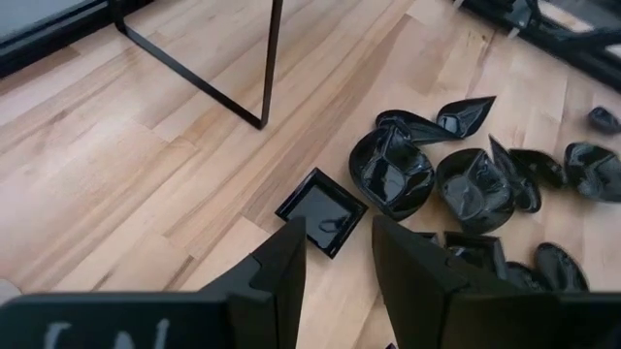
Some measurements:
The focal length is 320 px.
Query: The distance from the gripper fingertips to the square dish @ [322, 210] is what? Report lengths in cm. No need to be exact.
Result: 17
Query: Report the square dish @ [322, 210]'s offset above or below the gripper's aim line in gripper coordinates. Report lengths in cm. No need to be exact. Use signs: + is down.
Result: 7
